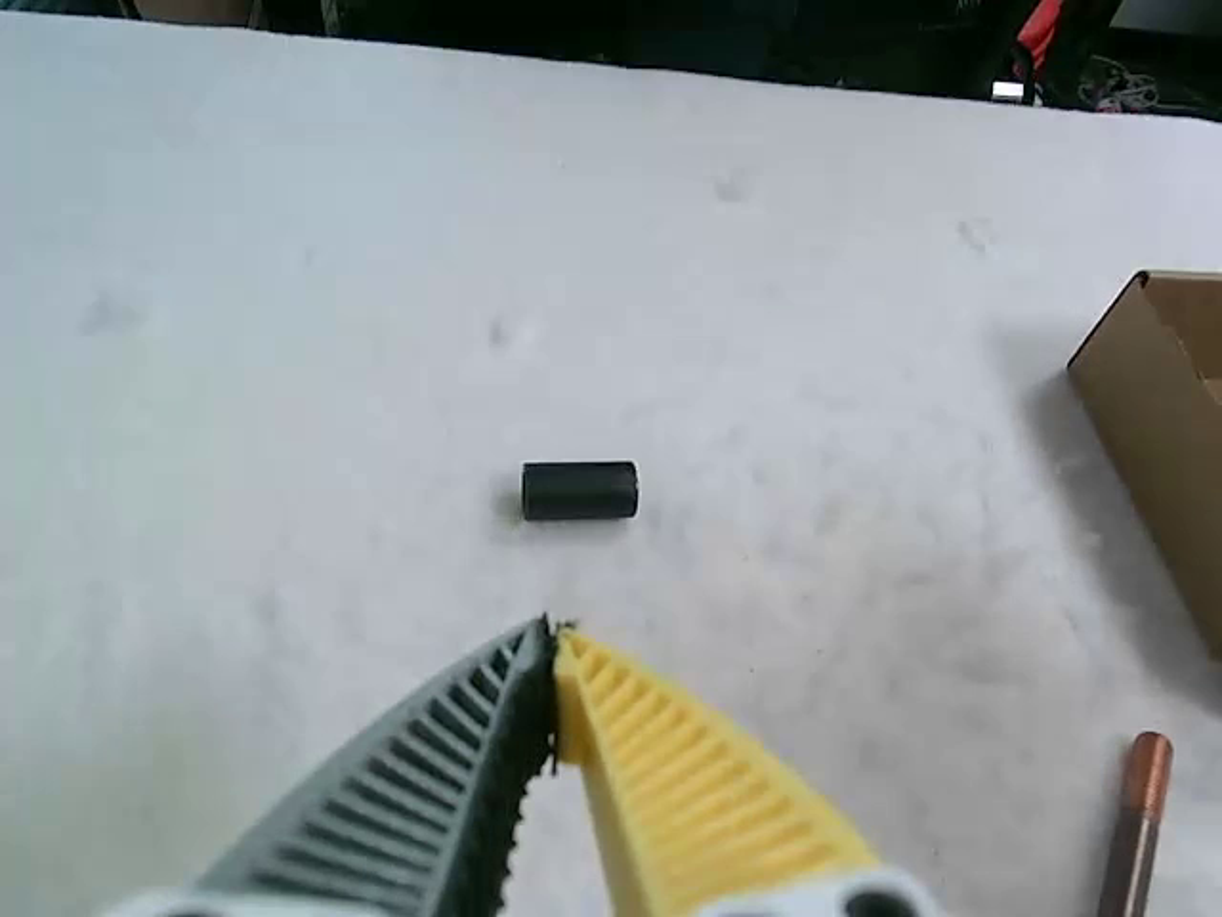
Give an estimate of the overall length of the short black cylindrical sleeve at (581,490).
Answer:
3.6 cm
I'm curious how wide the short black cylindrical sleeve at (581,490) is.
Answer:
1.8 cm
camera to the short black cylindrical sleeve at (581,490) distance pls
Answer:
26.8 cm
